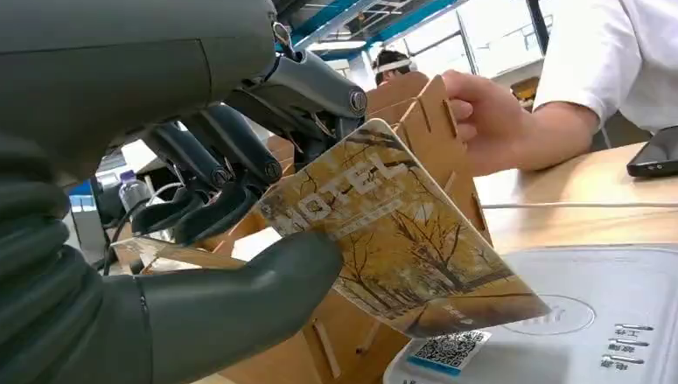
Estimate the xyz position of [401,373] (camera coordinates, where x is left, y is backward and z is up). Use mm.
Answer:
(-25, -147, -72)

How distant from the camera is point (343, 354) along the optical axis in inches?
6.40

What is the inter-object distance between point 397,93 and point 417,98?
0.113ft

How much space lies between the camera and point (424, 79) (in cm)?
26.1

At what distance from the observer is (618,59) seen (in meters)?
0.491

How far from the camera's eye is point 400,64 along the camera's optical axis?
203.2cm

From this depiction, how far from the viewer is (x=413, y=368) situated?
0.484 feet

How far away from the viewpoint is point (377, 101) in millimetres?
280

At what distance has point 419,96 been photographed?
0.788 feet

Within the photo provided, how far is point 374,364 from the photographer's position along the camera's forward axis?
17.5 cm

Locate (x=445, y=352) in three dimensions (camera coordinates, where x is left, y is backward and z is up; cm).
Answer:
(-4.2, -14.9, -6.4)

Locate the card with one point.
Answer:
(394,234)

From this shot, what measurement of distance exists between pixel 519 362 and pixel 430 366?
3.2cm
